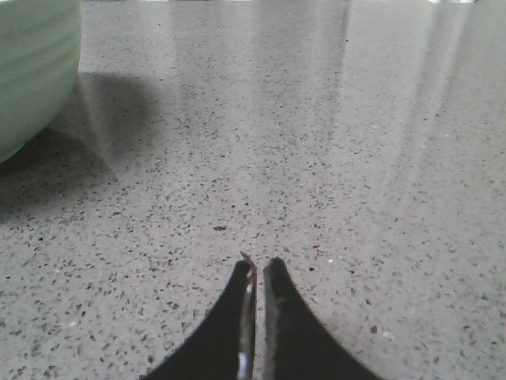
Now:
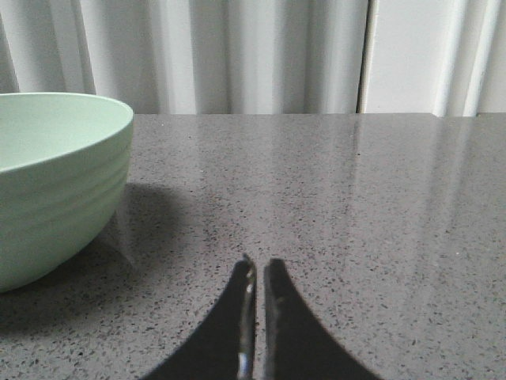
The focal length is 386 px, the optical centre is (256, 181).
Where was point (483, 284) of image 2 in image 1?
[472, 164]
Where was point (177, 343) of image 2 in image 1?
[147, 227]
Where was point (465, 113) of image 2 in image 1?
[462, 0]
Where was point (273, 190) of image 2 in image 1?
[252, 78]
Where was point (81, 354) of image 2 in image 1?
[41, 239]
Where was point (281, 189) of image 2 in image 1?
[261, 77]
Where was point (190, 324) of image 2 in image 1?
[160, 209]
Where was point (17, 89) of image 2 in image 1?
out of view
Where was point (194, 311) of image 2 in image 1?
[165, 196]
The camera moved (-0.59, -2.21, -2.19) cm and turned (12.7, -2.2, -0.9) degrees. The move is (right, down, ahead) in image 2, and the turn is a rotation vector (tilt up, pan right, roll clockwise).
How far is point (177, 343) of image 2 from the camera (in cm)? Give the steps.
In image 1: (147, 227)
Lens distortion: small
With the camera's turn undone = (147, 227) rotated by (-12.7, 2.2, 0.9) degrees = (156, 315)
Parallax in y = 315 - 343 = -28 px
Pixels from centre = 315 - 181 = 134 px
Depth = (focal length * move down - pixels from centre * move ahead) / parallax = (386 * (-2.21) - 134 * (-2.19)) / (-28) = (-853.06 - (-293.46)) / (-28) = -559.6 / (-28) = 20.0 cm
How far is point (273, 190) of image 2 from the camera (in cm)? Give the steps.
In image 1: (252, 78)
Lens distortion: small
With the camera's turn undone = (252, 78) rotated by (-12.7, 2.2, 0.9) degrees = (268, 166)
Parallax in y = 166 - 190 = -24 px
Pixels from centre = 166 - 181 = -15 px
Depth = (focal length * move down - pixels from centre * move ahead) / parallax = (386 * (-2.21) - (-15) * (-2.19)) / (-24) = (-853.06 - 32.85) / (-24) = -885.91 / (-24) = 36.9 cm
